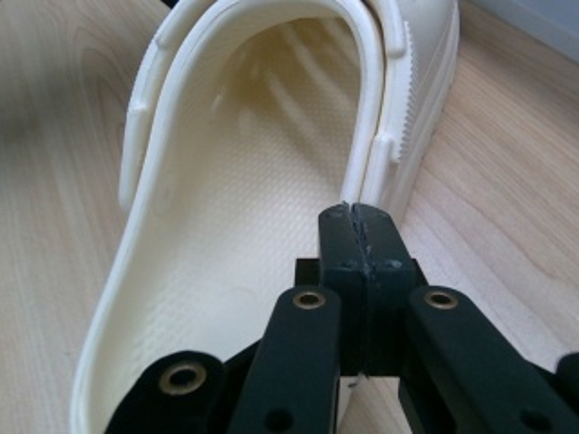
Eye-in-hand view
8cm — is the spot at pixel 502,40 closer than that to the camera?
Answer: no
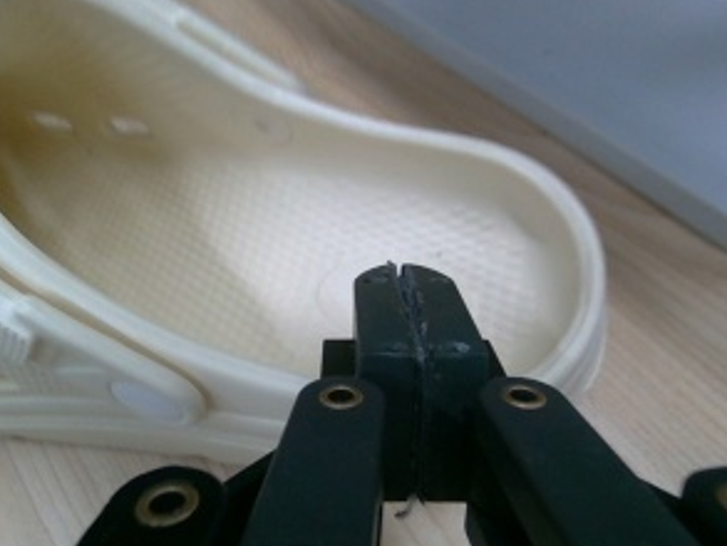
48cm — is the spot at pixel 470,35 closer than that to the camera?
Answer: yes
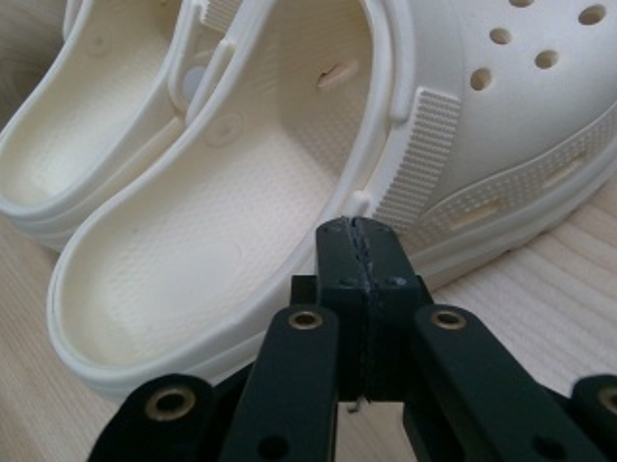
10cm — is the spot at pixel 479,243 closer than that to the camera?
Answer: no
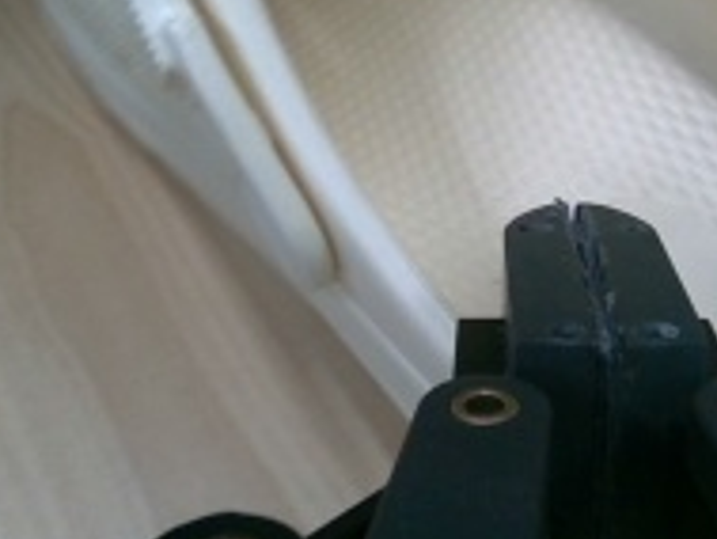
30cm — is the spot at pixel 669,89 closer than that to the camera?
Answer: yes
